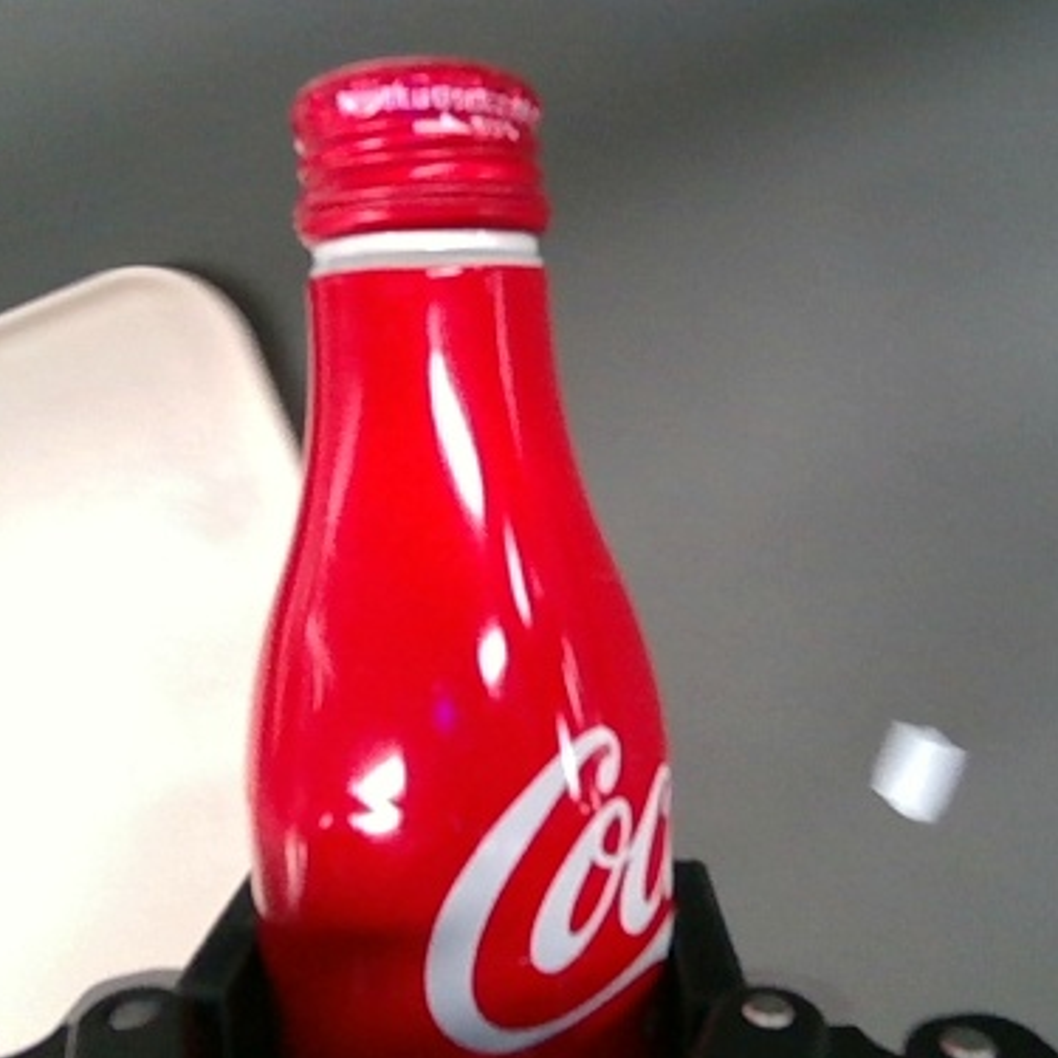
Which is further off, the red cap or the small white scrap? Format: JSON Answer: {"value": "small white scrap"}
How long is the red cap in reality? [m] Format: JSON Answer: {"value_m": 0.026}
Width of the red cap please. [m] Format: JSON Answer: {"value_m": 0.017}
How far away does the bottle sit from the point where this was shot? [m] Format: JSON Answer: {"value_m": 0.110}
